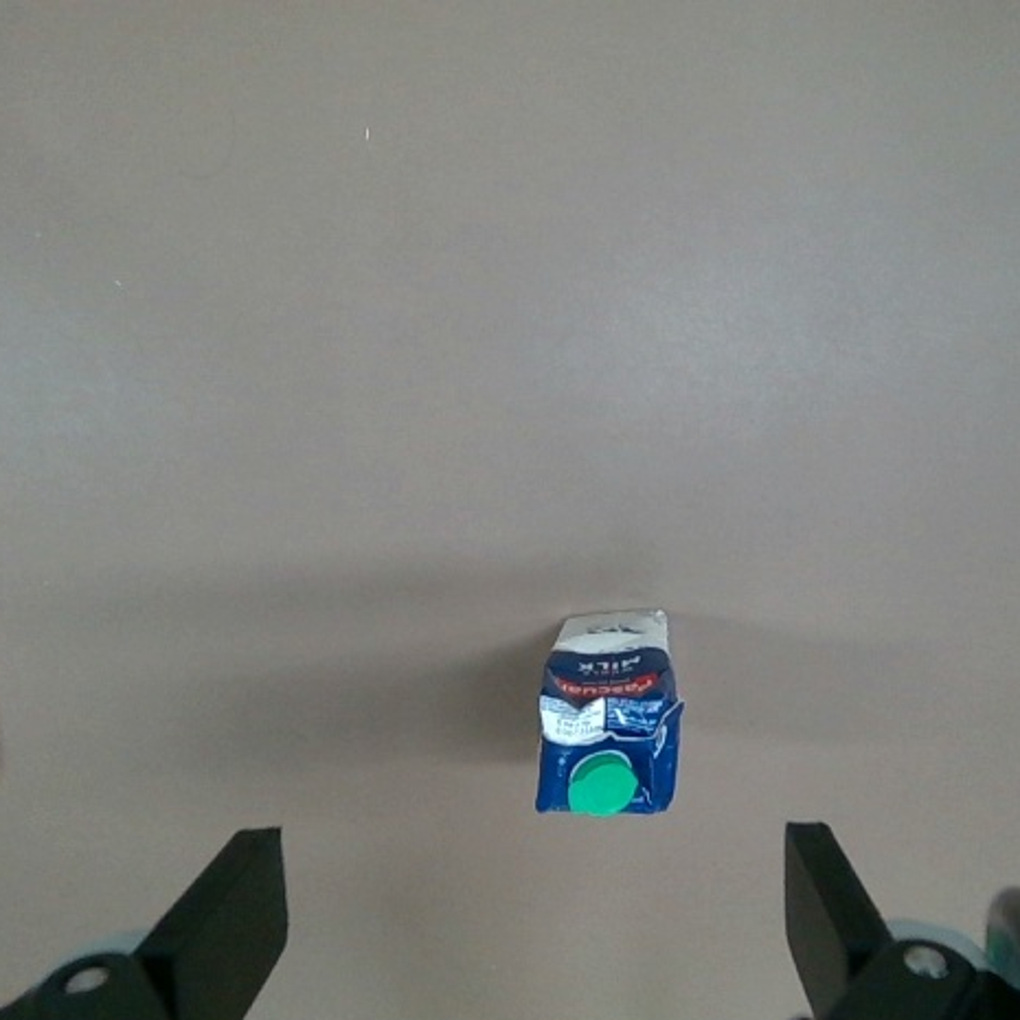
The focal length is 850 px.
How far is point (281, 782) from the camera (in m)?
0.633
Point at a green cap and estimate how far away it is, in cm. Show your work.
Pixel: (602, 788)
Edges: (569, 784), (637, 784)
Apparent size = 637 - 569 = 68 px
Real size ≈ 3.4 cm
Distance from the camera = focal length × real size / apparent size = 850 × 3.4 / 68 = 42.5 cm
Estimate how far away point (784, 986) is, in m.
0.646
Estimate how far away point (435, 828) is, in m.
0.635
